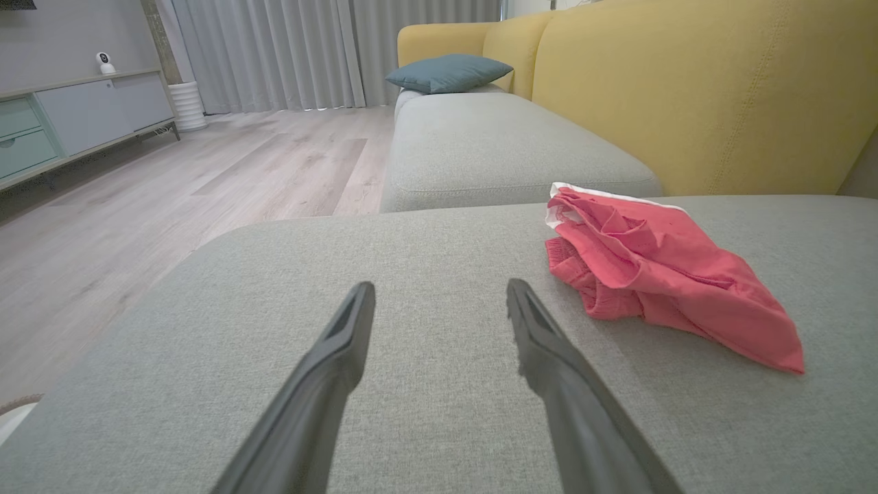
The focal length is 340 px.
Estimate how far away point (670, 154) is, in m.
0.675
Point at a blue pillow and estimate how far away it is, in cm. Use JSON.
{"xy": [448, 72], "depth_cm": 155.3}
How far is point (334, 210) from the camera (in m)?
1.351
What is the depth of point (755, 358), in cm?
21.3
